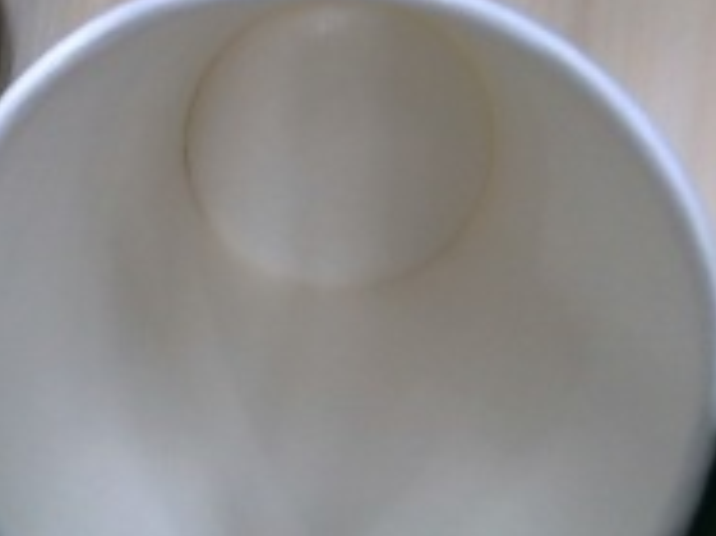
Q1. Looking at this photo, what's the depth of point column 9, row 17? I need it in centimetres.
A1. ~20.6 centimetres

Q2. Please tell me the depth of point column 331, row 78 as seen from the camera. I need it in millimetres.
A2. ~132 millimetres

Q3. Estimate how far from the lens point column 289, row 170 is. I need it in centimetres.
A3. ~14.4 centimetres

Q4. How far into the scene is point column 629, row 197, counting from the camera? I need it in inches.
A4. ~3.4 inches

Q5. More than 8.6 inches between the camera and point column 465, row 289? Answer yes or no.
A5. No

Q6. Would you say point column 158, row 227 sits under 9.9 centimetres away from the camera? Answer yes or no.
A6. No

